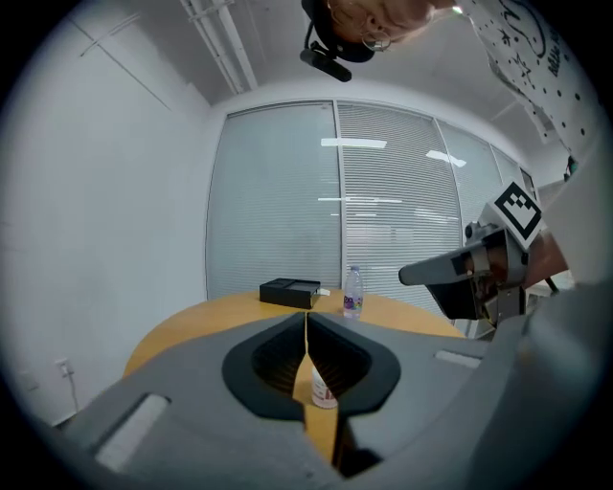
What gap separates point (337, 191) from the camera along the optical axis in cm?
99.9

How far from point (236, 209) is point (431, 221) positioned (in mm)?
1560

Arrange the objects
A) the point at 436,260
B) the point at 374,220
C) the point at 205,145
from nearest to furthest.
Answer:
the point at 436,260 < the point at 374,220 < the point at 205,145

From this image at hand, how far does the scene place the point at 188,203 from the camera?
1.004 metres

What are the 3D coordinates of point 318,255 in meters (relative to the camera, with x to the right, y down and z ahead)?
(0.085, 0.095, 0.986)

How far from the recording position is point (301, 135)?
3.428 feet

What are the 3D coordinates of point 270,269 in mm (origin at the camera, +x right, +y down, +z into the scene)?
(-255, 202, 1003)

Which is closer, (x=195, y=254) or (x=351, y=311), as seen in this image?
(x=351, y=311)

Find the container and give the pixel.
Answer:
[324,387]

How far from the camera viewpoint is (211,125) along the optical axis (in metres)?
1.101

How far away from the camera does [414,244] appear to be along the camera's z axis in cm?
94.2

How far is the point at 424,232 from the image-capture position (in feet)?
3.082

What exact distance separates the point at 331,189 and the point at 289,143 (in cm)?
53.8

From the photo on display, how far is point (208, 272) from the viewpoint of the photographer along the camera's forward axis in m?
1.038

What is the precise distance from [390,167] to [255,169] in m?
1.083

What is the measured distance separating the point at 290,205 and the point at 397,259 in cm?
88.2

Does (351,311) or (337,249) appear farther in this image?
(337,249)

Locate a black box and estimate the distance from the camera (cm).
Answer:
[288, 293], 60.4 cm

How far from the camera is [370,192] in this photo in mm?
982
